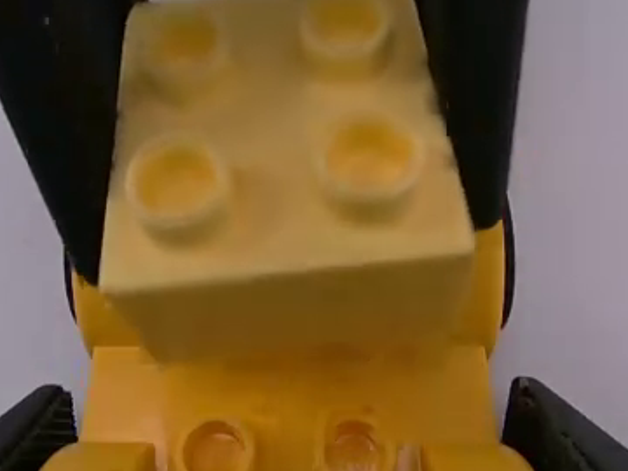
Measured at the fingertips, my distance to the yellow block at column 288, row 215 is 43mm.
